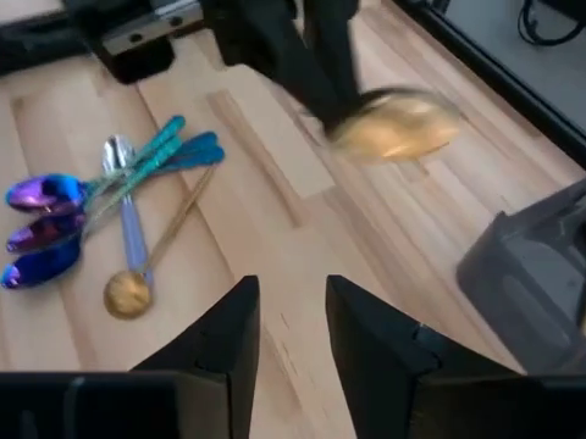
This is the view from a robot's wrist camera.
| range the point at (425, 290) to the point at (350, 188) (cm) | 12.0 |
| distance from camera to the point at (221, 145) (cm) | 41.6 |
| the point at (425, 290) depth (cm) | 35.3 |
